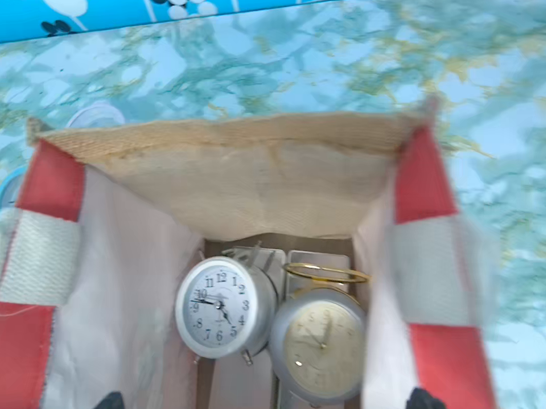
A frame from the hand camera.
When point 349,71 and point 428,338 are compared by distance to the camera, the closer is point 428,338.
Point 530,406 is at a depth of 0.32 m.
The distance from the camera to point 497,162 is 0.38 m.
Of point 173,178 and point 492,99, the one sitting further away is point 492,99.
